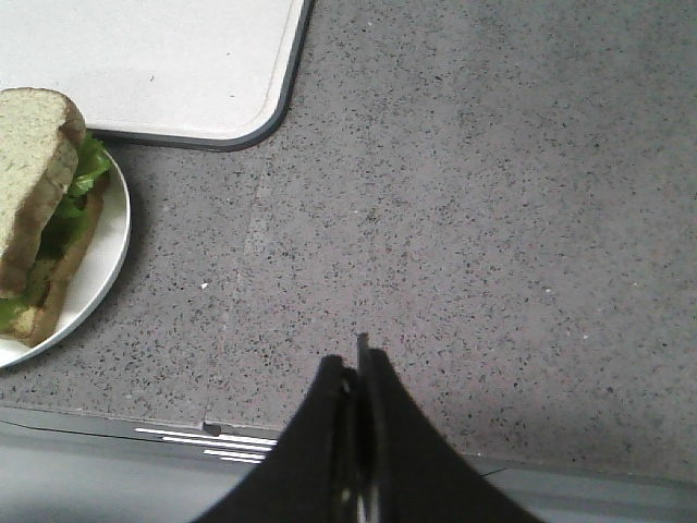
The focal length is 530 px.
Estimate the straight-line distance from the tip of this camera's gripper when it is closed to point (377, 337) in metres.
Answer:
0.21

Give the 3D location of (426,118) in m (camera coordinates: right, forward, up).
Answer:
(0.060, 0.400, 0.097)

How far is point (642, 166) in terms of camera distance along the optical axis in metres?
0.37

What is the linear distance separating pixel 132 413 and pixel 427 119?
0.28 metres

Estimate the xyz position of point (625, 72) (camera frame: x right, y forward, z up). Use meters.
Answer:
(0.211, 0.406, 0.132)

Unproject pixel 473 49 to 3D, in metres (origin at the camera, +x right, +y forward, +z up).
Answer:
(0.101, 0.427, 0.157)

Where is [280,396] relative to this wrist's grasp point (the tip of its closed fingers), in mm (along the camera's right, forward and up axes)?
(-41, 202, -55)

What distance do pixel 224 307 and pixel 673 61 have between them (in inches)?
14.83

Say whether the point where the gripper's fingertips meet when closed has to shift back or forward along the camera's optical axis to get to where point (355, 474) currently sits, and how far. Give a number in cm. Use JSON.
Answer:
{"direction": "back", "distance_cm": 2.0}

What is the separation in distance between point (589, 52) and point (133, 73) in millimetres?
357

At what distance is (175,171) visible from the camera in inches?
15.49

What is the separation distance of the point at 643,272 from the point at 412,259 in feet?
0.47

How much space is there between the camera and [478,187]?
37.1 cm

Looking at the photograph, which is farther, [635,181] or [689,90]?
[689,90]

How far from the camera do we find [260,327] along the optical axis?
0.34 metres

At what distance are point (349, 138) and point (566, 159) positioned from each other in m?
0.15

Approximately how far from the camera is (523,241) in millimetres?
351

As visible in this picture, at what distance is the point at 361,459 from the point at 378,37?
0.40 meters

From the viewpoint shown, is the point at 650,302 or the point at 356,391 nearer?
the point at 356,391

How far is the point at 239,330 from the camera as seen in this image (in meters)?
0.34

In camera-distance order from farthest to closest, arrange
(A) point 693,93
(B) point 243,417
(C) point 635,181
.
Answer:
(A) point 693,93 > (C) point 635,181 > (B) point 243,417

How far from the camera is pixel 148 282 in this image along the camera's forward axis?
0.35m

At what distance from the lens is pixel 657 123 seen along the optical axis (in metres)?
0.38

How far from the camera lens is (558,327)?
325mm

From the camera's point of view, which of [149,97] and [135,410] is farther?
[149,97]

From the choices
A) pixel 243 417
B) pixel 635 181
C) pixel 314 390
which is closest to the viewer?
pixel 314 390

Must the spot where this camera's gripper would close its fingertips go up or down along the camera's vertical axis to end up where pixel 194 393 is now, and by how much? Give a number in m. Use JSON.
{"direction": "down", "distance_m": 0.055}
